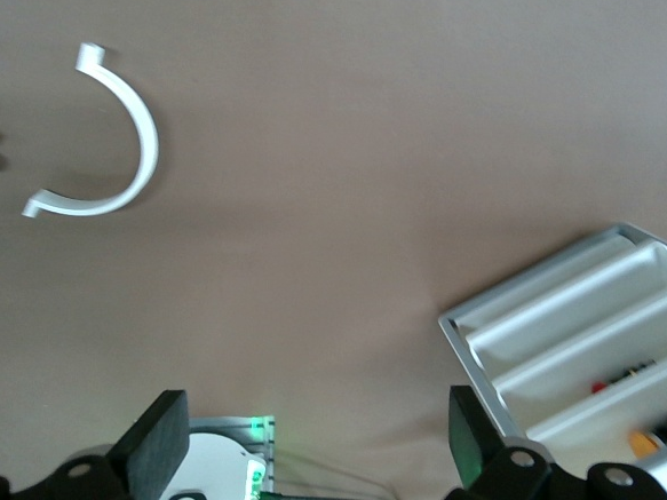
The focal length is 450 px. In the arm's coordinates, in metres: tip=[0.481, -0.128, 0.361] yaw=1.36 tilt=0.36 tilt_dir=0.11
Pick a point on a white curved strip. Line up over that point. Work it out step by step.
White curved strip: at (89, 60)
Going straight down, the gripper lands at: (299, 151)
Error right in the image: about -0.195 m
Error up in the image: about 0.103 m
Image right, in the arm's axes = (cos(yaw), sin(yaw)) = (cos(1.36), sin(1.36)) = (0.209, 0.978)
Image up, in the arm's axes = (-sin(yaw), cos(yaw)) = (-0.978, 0.209)
Move = error right * image right + error up * image up = -0.195 * (0.209, 0.978) + 0.103 * (-0.978, 0.209) = (-0.141, -0.169) m
Goal = tip + move = (0.481, -0.128) + (-0.141, -0.169) = (0.340, -0.297) m
Length of the move = sqrt((-0.141)^2 + (-0.169)^2) = 0.220 m
Lined up to begin with (within 0.02 m)? 0.220 >= 0.02, so no
